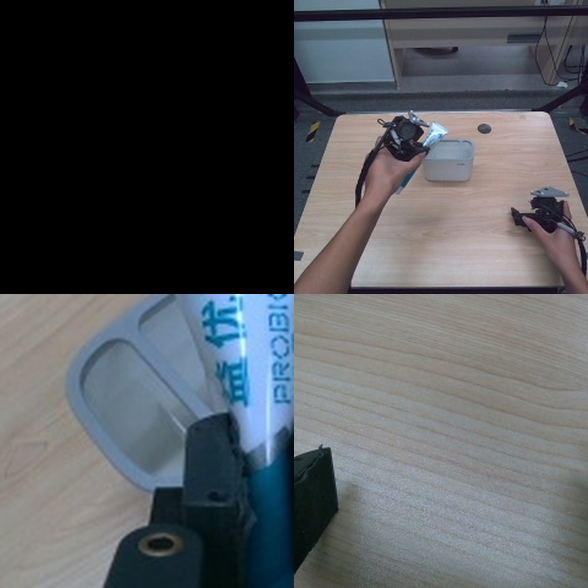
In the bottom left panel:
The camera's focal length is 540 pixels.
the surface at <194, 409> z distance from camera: 20 centimeters.
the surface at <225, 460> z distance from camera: 9 centimeters.
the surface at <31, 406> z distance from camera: 35 centimeters.
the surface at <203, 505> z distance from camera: 8 centimeters.
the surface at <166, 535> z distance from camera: 7 centimeters.
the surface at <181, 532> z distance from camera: 7 centimeters.
